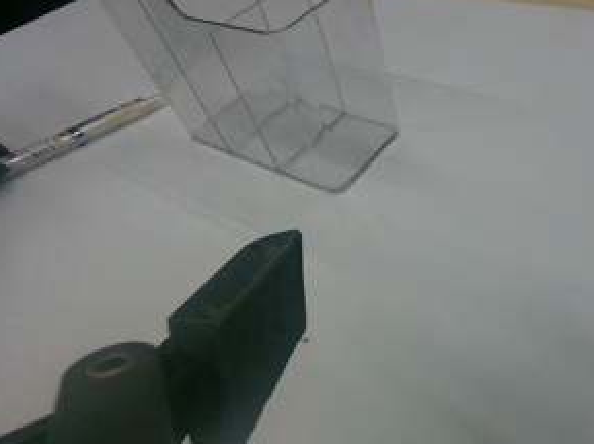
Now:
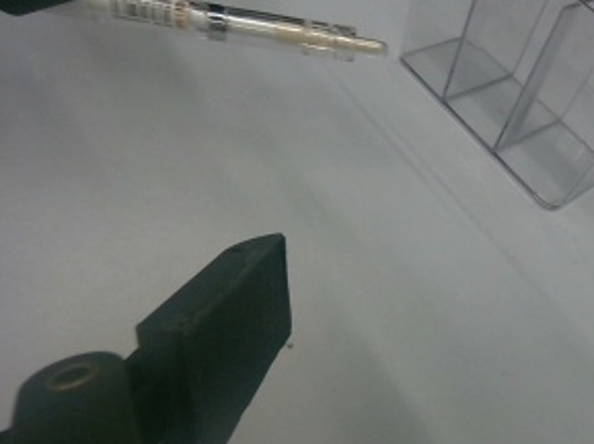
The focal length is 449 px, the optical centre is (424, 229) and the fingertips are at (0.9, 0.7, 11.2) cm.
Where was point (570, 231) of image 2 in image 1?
[362, 202]
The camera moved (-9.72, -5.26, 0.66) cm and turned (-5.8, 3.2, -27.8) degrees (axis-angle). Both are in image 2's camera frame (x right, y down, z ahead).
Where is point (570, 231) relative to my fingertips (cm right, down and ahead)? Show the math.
Same point in image 1: (362, 202)
Lens distortion: small
With the camera's turn undone = (362, 202) rotated by (5.8, -3.2, 27.8) degrees = (367, 125)
Parallax in x = 367 - 570 = -203 px
Pixels from centre = 367 - 424 = -57 px
Depth = (focal length * move right - pixels from centre * move ahead) / parallax = (449 * (-9.72) - (-57) * 0.66) / (-203) = (-4364.28 - (-37.62)) / (-203) = -4326.66 / (-203) = 21.3 cm
Right of the camera = (x - centre x) * depth / focal length = (570 - 424) * 21.3 / 449 = 6.9 cm
Down from the camera = (y - centre y) * depth / focal length = (231 - 229) * 21.3 / 449 = 0.1 cm
From the fingertips = (right, down, depth) - fingertips = (6.9, 0.1, 21.3) - (0.9, 0.7, 11.2) = (6.0, -0.6, 10.1) cm
If I closed now, would that point be between the fingertips? no
